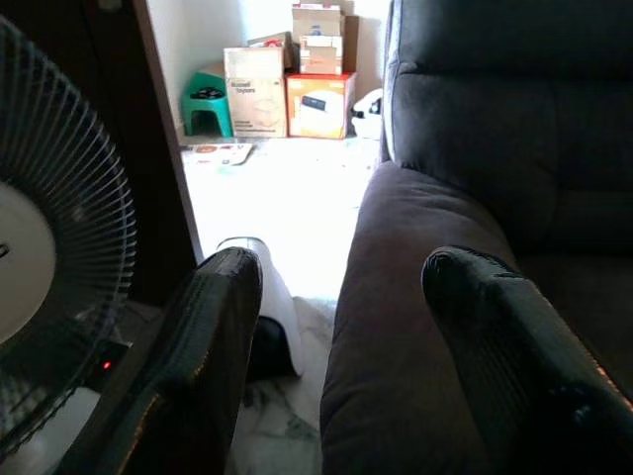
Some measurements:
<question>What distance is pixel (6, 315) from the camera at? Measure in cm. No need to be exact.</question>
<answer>around 23 cm</answer>
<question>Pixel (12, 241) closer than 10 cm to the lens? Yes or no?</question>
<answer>no</answer>
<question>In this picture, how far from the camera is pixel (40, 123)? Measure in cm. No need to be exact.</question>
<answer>around 29 cm</answer>
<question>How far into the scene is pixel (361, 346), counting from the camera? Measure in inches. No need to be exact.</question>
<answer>around 16 in</answer>
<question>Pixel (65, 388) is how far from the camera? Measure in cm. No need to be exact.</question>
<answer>around 35 cm</answer>
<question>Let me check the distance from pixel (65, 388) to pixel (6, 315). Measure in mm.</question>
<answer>around 157 mm</answer>
